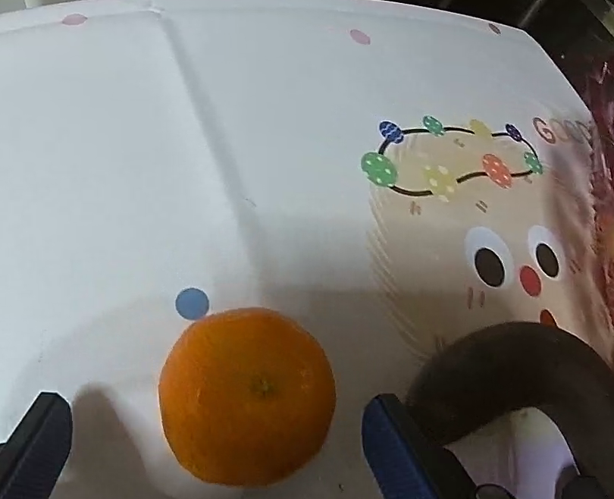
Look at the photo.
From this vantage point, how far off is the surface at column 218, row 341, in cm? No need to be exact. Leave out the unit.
11
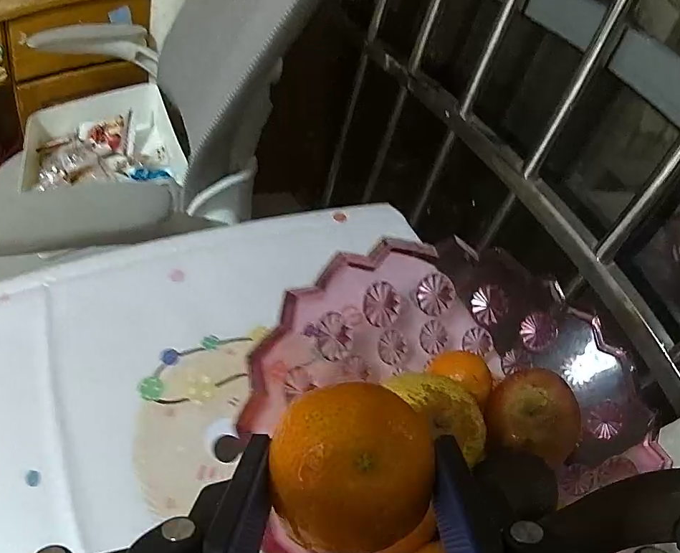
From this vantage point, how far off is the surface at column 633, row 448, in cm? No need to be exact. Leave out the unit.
24
